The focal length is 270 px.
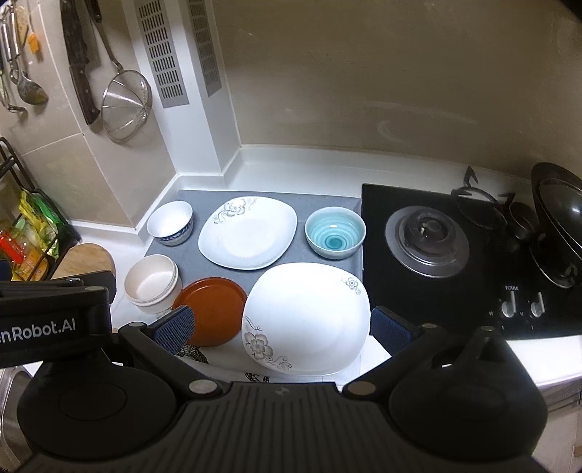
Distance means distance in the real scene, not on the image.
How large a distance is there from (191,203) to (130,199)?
0.17 meters

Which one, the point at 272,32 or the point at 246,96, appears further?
the point at 246,96

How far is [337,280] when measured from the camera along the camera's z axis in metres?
0.49

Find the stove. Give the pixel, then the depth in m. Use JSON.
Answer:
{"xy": [429, 247], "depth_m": 0.493}

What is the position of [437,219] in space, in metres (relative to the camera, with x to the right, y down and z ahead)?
(0.337, -0.055, 0.529)

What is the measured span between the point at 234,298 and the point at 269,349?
11.9 centimetres

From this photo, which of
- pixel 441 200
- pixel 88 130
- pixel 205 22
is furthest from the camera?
pixel 441 200

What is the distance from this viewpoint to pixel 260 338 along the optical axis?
0.44 meters

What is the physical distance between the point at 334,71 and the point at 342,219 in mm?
365

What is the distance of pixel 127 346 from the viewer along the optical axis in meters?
0.07

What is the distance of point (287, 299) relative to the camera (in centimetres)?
48.5

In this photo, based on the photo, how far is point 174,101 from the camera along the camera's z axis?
54.3cm

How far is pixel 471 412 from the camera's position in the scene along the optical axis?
0.133ft

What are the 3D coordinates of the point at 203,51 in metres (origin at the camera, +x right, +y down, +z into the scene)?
(-0.187, -0.444, 0.487)

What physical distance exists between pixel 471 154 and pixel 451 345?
772mm

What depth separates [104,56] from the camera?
35.6 cm

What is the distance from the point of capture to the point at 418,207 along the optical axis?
605mm

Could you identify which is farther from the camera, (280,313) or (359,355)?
(280,313)
